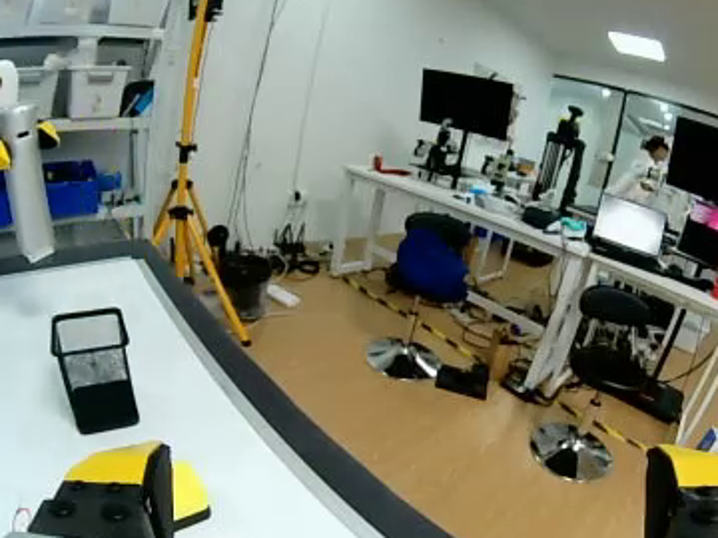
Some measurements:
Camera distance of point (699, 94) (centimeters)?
Roughly 367.7 centimeters.
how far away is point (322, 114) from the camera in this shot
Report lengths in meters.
The camera is 2.959 meters from point (322, 114).
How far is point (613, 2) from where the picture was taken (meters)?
2.621 meters or so.
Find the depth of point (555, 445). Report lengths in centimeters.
Somewhere near 147.4 centimeters.
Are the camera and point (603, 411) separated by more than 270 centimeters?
Nope.
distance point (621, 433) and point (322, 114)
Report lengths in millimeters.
My estimate is 2794 millimeters.
